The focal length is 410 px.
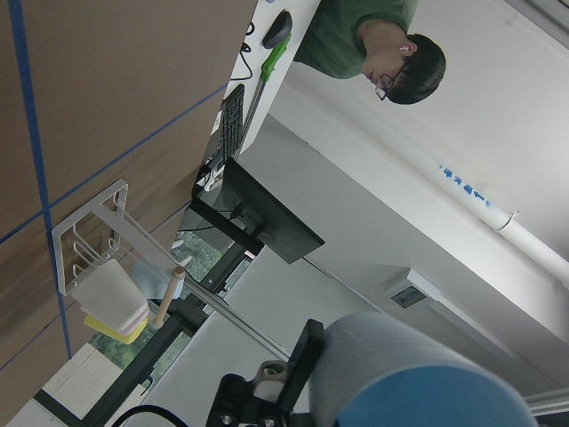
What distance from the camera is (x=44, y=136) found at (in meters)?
0.42

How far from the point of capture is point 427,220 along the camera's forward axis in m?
2.44

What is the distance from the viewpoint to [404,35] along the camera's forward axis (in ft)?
4.05

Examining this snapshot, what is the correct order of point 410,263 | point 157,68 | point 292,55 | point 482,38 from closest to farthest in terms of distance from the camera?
1. point 157,68
2. point 292,55
3. point 482,38
4. point 410,263

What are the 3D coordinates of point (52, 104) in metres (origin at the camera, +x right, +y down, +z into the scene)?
(-0.224, -0.107, 0.398)

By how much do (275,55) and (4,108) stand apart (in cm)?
96.6

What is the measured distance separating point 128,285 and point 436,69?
105.6 centimetres

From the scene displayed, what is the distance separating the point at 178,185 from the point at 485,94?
7.028 ft

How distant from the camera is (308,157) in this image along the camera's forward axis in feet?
8.08

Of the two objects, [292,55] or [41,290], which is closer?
[41,290]

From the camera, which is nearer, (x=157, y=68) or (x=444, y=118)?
(x=157, y=68)

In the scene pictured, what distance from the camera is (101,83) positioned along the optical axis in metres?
0.44

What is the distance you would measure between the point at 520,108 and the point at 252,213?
6.392ft

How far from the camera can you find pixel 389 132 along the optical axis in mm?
2527

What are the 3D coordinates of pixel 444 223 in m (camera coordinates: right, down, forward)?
(0.954, 0.047, 2.480)

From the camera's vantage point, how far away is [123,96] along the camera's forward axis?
19.48 inches

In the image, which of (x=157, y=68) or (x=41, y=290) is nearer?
(x=157, y=68)

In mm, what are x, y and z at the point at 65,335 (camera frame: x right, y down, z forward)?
(-503, 275, 945)

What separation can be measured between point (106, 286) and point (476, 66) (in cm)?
240.2

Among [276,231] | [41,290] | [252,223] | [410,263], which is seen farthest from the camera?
[410,263]

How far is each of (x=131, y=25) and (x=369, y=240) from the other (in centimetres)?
236.4

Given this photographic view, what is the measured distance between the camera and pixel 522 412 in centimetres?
22.2

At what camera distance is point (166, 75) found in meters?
0.55
